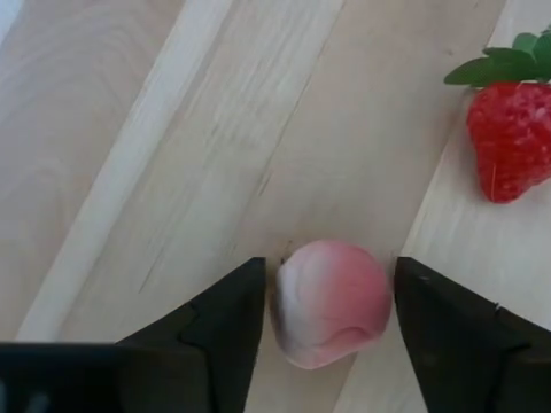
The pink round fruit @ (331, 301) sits four inches from the camera.
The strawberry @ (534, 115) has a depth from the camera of four inches.
